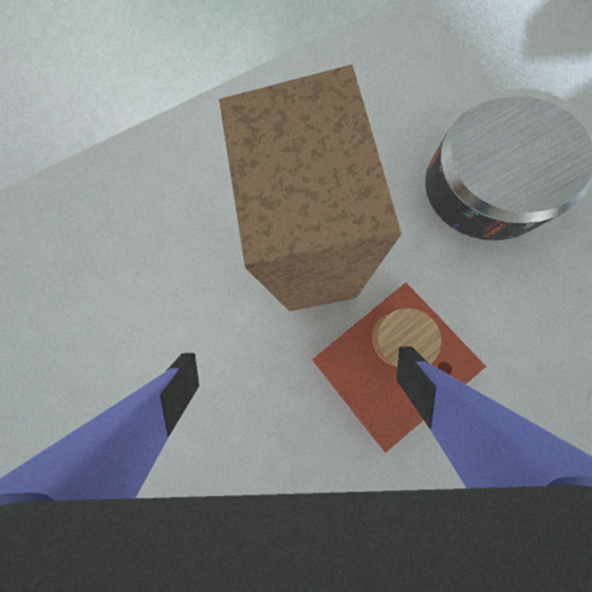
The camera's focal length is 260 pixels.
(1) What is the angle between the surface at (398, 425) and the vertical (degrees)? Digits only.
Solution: 90
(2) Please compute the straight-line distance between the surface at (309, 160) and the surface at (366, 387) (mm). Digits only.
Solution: 132
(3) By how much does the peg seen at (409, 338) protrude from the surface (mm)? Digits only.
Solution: 18
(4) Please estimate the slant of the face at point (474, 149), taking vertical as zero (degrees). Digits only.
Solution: 90
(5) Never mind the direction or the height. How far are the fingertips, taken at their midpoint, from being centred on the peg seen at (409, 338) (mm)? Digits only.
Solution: 63
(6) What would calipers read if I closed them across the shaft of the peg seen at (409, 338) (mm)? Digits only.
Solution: 34
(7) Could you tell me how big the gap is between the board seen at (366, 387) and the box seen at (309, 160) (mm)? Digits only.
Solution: 13
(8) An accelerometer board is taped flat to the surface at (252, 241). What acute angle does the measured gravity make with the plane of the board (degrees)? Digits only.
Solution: 90
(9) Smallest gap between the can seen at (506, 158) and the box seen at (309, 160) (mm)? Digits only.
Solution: 65
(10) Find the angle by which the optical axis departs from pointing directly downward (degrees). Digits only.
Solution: 12
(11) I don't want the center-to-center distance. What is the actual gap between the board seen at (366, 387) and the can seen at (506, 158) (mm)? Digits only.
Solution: 52
